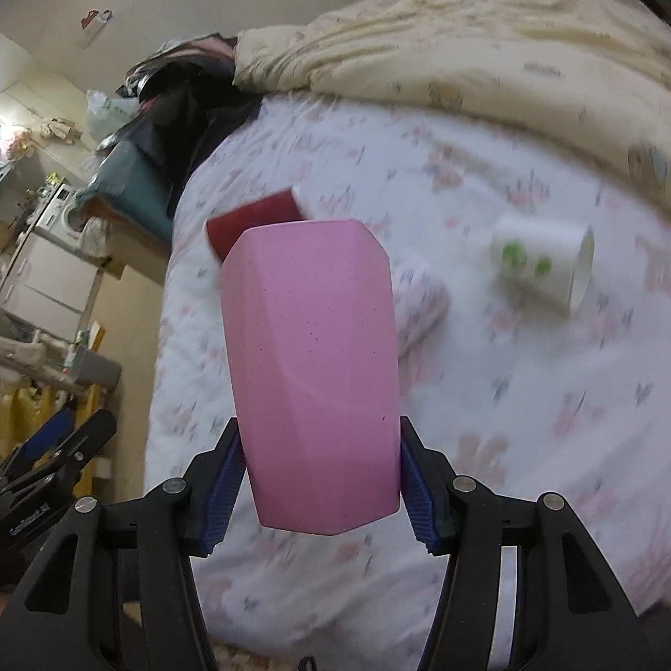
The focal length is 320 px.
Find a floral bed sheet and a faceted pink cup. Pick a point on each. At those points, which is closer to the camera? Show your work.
Floral bed sheet: pixel (564, 413), depth ≈ 18.3 cm
Faceted pink cup: pixel (311, 362), depth ≈ 8.3 cm
Compare the depths: 8.3 < 18.3
Closer to the camera: faceted pink cup
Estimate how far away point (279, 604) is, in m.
0.211
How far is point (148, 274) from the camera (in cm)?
97.1
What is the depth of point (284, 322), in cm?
8.4
